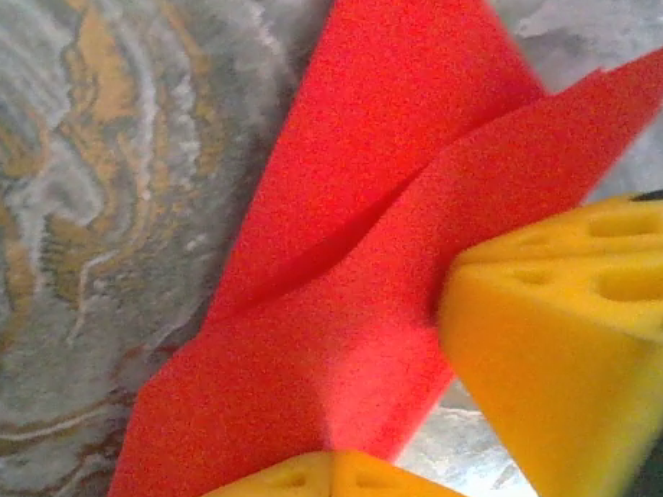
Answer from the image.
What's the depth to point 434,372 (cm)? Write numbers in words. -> Ten centimetres.
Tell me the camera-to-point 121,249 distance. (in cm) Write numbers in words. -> Six centimetres.
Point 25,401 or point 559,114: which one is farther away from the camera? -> Point 559,114.
